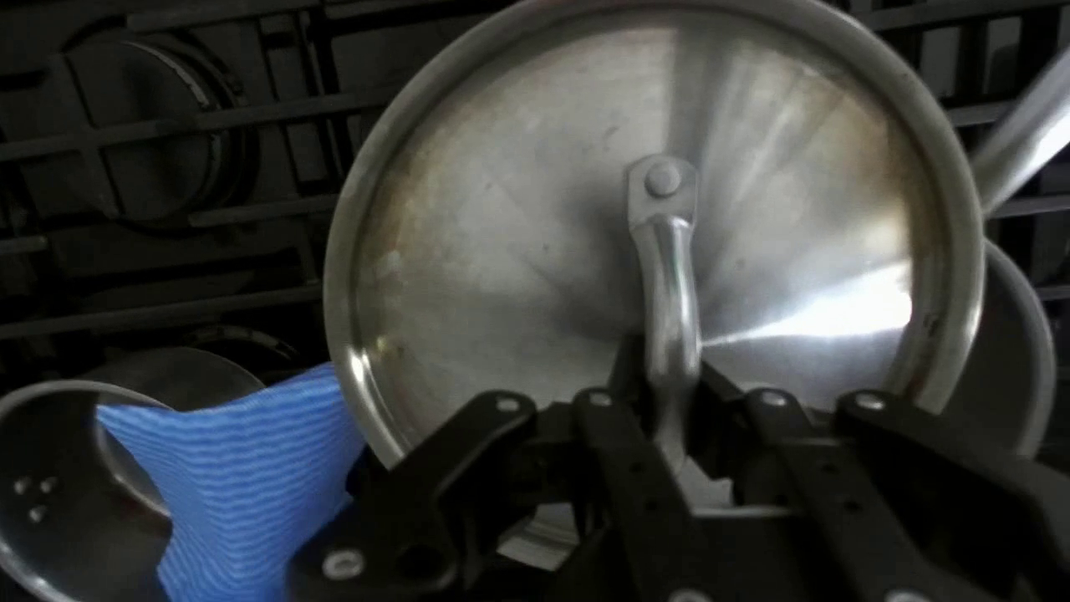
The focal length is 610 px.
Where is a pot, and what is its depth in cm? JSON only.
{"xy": [84, 511], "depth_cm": 36.7}
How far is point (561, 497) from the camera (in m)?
0.124
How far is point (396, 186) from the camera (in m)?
0.180
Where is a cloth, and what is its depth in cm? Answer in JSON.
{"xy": [247, 461], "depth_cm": 29.2}
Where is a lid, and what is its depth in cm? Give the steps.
Pixel: (485, 291)
Endpoints: (329, 245), (971, 181)
Size in pixels = sqrt((971 - 329)^2 + (245 - 181)^2) = 645 px
Real size ≈ 17.9 cm
Distance = focal length * real size / size in pixels = 610 * 17.9 / 645 = 16.9 cm
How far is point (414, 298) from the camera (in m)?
0.186
